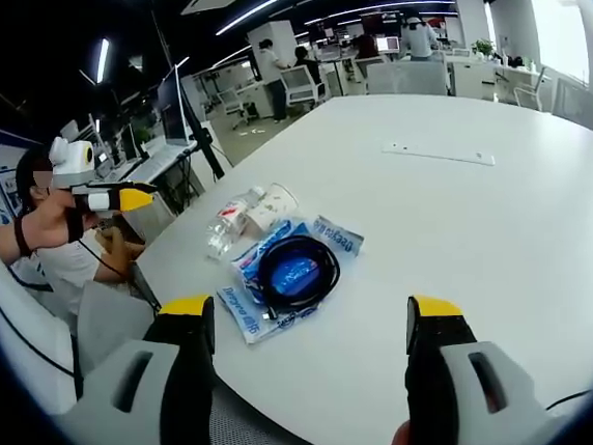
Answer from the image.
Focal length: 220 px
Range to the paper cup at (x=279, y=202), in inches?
15.0

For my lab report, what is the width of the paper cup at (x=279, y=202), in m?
0.052

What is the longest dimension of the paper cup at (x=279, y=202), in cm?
8.4

